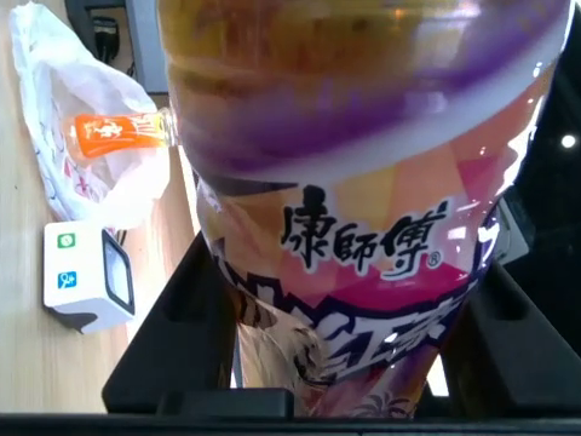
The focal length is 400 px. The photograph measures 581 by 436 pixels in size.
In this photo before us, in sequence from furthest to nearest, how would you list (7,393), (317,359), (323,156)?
(7,393)
(317,359)
(323,156)

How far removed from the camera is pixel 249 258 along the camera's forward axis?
7.2 centimetres

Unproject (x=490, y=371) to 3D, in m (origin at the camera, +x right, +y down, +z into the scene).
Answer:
(0.036, 0.028, 0.071)

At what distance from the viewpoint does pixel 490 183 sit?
64 millimetres

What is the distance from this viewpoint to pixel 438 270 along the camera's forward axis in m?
0.070

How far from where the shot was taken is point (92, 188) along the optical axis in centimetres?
63.0

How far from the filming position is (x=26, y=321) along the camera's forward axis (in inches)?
12.95

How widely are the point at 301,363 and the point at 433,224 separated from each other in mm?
40

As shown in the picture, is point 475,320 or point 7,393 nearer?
point 475,320

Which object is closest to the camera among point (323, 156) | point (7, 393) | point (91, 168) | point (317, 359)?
point (323, 156)

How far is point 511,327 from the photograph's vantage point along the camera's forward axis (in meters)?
0.077

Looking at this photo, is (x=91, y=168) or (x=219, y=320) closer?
(x=219, y=320)

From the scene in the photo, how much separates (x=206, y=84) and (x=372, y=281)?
0.137 feet

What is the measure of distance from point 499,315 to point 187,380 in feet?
0.210

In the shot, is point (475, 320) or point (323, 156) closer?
point (323, 156)

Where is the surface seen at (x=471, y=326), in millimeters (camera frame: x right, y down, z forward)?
(38, 23, 81)

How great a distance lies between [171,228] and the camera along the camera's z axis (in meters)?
0.829

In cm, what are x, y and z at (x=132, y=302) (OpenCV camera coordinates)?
(-19.3, 10.3, 49.2)

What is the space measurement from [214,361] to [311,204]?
3.6cm

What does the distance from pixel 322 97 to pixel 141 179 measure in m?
0.638

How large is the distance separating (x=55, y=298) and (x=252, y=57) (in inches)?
15.85

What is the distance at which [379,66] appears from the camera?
0.167 feet

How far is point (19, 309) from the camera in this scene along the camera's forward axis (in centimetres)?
32.2
